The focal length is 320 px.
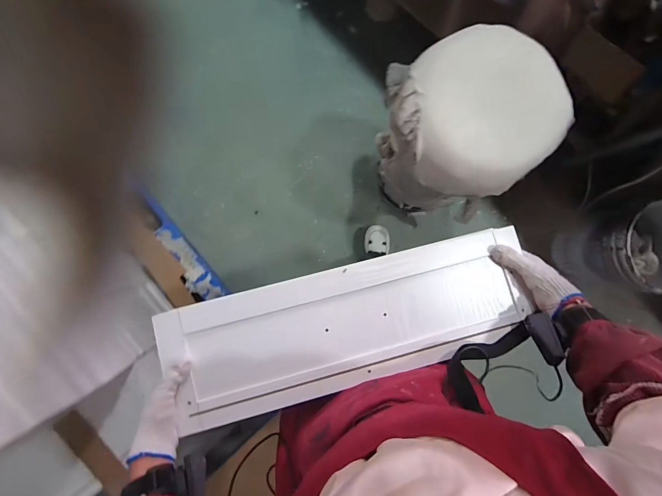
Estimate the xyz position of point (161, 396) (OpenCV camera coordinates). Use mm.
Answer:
(-242, 213, 470)

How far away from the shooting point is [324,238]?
125.7cm

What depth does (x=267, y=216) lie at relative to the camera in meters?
1.252

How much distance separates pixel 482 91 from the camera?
630mm

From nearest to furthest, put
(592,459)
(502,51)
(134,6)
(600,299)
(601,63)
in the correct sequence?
(592,459) → (502,51) → (601,63) → (134,6) → (600,299)

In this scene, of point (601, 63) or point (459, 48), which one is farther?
point (601, 63)

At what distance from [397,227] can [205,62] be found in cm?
99.5

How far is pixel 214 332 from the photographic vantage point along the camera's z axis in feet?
1.671

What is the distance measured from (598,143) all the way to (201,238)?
5.599 feet

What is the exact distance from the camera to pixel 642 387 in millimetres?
319

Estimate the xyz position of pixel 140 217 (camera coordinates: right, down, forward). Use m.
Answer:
(-0.627, -0.101, 1.069)

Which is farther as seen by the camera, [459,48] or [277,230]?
[277,230]

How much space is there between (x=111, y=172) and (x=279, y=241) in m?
0.591

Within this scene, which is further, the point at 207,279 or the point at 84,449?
the point at 207,279

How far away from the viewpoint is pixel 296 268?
1.236 meters

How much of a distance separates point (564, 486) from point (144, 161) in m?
1.327

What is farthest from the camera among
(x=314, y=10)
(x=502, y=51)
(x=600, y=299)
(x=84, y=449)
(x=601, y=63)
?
(x=600, y=299)

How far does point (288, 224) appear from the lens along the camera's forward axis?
1250 mm

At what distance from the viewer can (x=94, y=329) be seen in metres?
0.724

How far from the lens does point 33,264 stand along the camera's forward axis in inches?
27.80

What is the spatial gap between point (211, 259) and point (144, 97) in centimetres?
64.0

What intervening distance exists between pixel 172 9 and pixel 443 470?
1.524m

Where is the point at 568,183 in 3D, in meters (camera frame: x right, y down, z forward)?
(0.926, -0.250, 1.221)
